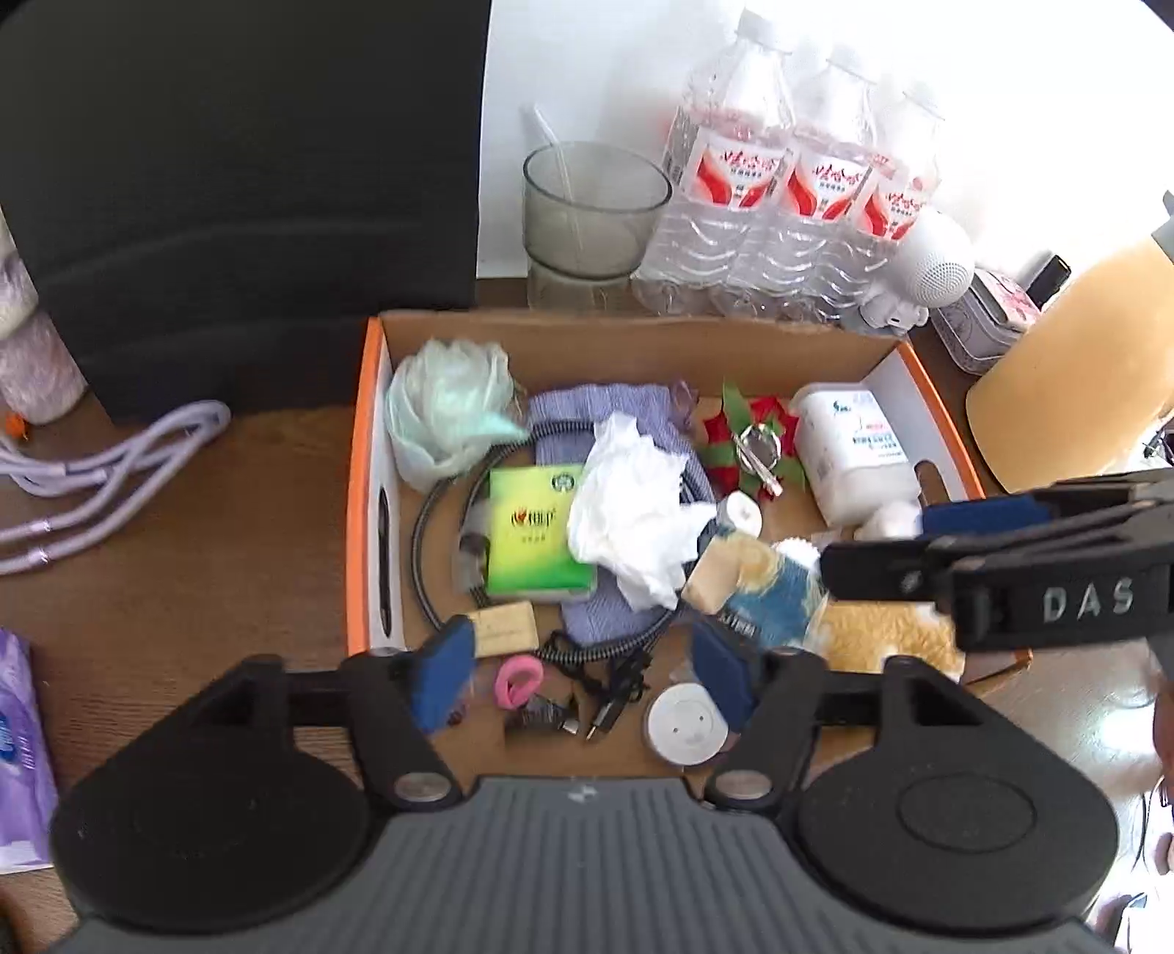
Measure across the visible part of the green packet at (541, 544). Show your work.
Physical size ≈ 6.6 cm
Edge pixels: (541, 466), (541, 601)
Size in the image = 601 - 466 = 135 px
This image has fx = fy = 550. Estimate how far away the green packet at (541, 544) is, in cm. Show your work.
Depth = focal length · physical size / size in the image = 550 · 6.6 / 135 = 26.9 cm
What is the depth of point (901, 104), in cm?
24.0
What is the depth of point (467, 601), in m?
0.251
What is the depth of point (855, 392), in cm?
31.6
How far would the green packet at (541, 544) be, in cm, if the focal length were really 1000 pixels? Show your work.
Depth = focal length · physical size / size in the image = 1000 · 6.6 / 135 = 48.9 cm
